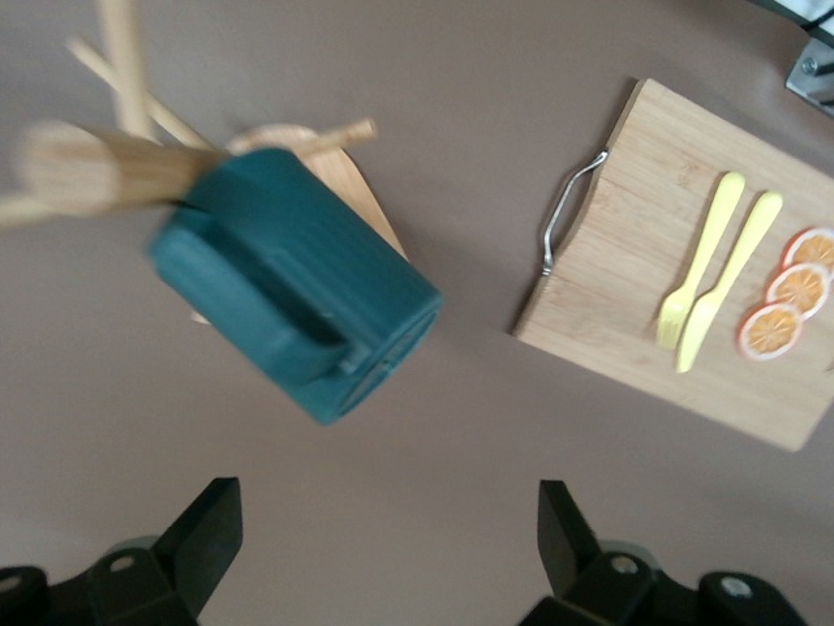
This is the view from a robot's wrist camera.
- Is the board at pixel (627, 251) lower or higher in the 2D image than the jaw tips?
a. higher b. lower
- a.
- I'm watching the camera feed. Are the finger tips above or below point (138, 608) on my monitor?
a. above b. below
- a.
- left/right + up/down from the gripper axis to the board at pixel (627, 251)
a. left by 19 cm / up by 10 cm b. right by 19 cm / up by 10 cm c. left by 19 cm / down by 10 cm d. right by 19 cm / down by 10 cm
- b.
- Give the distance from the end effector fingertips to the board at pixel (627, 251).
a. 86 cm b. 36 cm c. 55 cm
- b.
